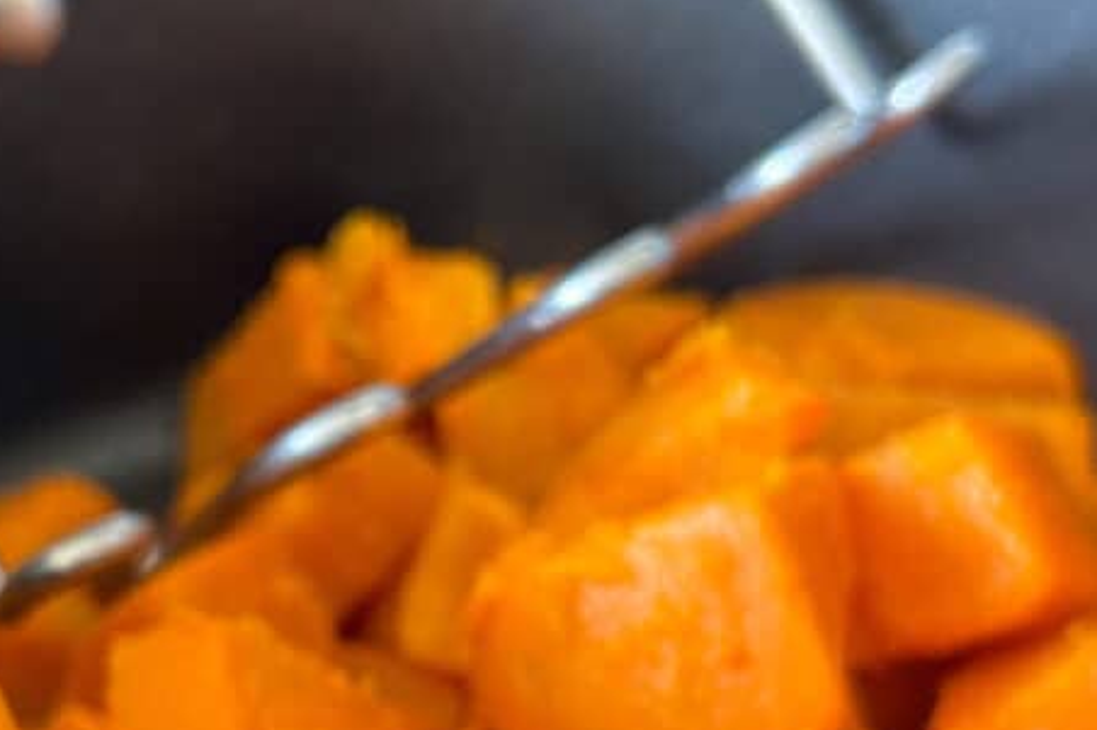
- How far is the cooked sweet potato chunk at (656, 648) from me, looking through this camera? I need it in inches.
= 15.6
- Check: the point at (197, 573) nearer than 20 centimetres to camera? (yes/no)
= No.
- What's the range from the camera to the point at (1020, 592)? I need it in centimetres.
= 41.0
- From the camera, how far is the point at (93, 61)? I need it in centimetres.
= 49.4
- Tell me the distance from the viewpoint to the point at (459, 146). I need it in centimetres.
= 51.0
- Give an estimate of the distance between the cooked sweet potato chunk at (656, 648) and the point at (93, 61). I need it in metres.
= 0.138
